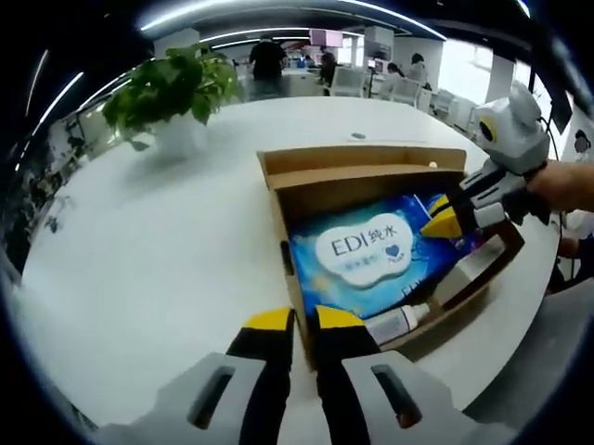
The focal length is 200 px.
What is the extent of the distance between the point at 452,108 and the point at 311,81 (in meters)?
3.492

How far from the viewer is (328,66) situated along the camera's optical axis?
2086 millimetres

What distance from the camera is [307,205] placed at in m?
0.205

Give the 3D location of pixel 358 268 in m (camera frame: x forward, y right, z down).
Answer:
(0.179, 0.052, 0.045)

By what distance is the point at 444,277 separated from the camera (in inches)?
6.55

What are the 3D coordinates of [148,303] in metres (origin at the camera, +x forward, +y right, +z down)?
(0.176, -0.200, 0.106)

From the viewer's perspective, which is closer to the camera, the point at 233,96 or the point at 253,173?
the point at 253,173

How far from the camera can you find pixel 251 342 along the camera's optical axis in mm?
67

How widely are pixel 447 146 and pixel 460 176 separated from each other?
1.433 ft

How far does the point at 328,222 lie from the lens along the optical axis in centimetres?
21.9

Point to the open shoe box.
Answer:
[306, 176]

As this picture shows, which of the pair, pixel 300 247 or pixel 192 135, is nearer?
pixel 300 247

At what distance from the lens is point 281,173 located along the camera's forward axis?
31.8cm

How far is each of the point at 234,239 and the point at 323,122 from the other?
1.595ft

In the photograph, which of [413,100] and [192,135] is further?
[413,100]

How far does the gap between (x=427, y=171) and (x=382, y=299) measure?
168mm

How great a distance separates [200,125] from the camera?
40.9cm

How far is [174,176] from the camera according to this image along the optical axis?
0.369 metres
